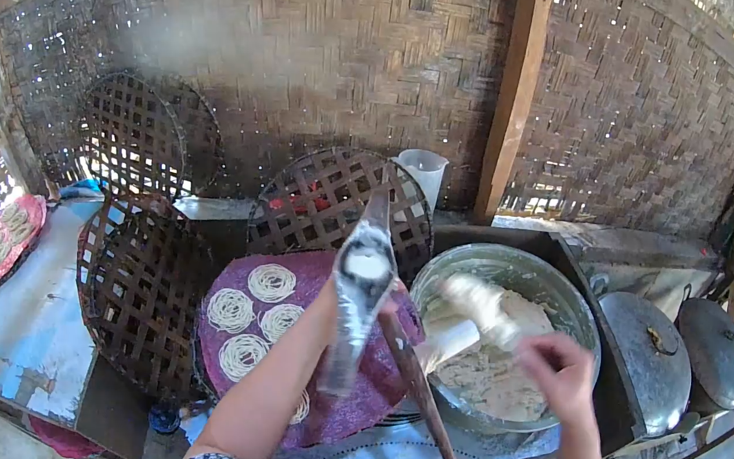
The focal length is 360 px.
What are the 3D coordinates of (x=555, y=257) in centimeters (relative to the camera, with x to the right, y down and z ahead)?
(46.5, 6.5, 78.6)

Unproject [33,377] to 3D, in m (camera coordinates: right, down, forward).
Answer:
(-0.534, 0.238, 0.343)

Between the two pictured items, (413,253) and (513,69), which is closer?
(513,69)

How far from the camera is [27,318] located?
407 millimetres

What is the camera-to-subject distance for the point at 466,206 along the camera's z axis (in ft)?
3.204

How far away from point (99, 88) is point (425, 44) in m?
0.820

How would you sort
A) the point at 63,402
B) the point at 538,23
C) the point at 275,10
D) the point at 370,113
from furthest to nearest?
the point at 370,113
the point at 275,10
the point at 538,23
the point at 63,402

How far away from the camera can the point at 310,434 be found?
41.9cm

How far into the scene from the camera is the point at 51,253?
54.2 centimetres

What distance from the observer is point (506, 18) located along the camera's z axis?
0.614m

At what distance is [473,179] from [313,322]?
67.7cm

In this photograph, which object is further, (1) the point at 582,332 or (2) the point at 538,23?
(1) the point at 582,332

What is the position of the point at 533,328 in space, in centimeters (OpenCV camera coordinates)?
(35.9, 20.7, 67.9)

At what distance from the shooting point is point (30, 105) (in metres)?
0.672

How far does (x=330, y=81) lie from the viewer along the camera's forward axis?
719mm

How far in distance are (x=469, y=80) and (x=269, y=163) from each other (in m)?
0.527

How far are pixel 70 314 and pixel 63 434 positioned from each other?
0.883 ft

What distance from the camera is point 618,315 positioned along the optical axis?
728mm

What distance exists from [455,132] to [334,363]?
685 mm

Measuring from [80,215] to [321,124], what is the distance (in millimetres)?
635

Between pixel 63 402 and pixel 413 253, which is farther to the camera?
pixel 413 253

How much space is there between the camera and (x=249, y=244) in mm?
749

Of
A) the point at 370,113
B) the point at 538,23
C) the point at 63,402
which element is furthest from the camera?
the point at 370,113
